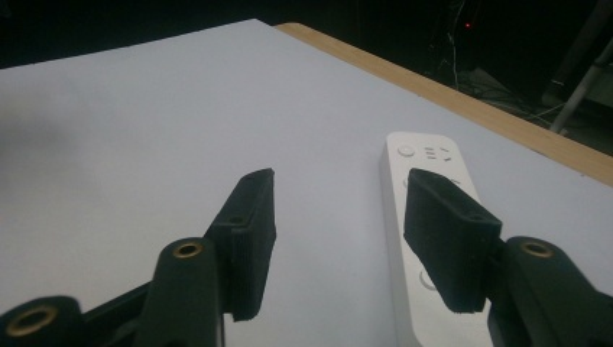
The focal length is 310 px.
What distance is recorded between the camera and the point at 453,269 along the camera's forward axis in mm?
75

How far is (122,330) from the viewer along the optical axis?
0.06 meters

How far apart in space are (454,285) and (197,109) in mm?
364

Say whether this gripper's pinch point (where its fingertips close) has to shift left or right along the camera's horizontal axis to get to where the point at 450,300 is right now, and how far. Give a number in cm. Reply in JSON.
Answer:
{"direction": "right", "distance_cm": 2.7}

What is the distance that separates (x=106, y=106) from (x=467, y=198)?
419mm

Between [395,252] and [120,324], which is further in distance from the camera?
[395,252]

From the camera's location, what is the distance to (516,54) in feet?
5.25

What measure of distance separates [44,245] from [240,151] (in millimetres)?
176

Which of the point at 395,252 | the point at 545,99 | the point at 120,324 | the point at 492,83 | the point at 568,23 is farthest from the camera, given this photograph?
the point at 492,83

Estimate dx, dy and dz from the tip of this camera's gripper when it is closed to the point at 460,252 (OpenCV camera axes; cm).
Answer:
(2.7, 1.0, -4.0)

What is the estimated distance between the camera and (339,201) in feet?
0.91

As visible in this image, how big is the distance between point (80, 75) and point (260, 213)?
48.2cm

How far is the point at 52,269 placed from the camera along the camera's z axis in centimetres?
21.9

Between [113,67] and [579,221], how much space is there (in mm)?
582

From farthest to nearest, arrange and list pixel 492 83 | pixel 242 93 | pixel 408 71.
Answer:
pixel 492 83, pixel 408 71, pixel 242 93

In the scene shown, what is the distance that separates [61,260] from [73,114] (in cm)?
21.0

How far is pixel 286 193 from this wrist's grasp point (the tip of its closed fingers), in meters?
0.17

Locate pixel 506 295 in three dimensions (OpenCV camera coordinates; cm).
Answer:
(4.2, 2.5, 6.5)

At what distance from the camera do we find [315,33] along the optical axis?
25.03 inches

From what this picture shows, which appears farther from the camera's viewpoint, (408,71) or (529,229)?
(408,71)

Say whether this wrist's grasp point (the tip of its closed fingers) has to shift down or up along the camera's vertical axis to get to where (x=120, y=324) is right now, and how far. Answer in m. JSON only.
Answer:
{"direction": "down", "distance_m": 0.021}

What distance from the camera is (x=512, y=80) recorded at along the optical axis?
163.6cm

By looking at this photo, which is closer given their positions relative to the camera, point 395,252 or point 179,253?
point 179,253

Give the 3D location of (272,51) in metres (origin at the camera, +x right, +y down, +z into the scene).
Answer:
(-0.054, -0.203, 0.517)

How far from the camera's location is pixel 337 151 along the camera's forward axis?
32.9cm

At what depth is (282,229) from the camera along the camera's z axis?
25.3 cm

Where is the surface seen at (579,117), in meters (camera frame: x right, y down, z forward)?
(1.456, -0.301, 1.656)
